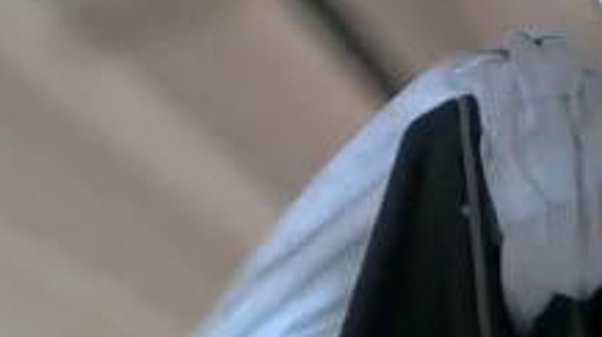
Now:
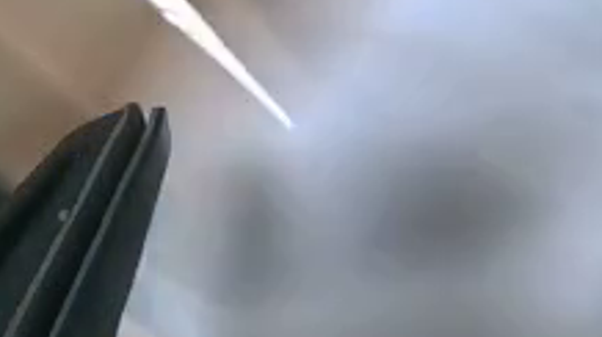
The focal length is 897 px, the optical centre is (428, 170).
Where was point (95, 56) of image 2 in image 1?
out of view
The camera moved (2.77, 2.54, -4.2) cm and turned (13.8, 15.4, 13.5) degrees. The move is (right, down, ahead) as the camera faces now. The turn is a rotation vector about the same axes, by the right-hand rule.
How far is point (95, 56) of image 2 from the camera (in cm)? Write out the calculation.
Same point in image 1: out of view, so can't triangulate
Depth by eye ≈ 69.0 cm
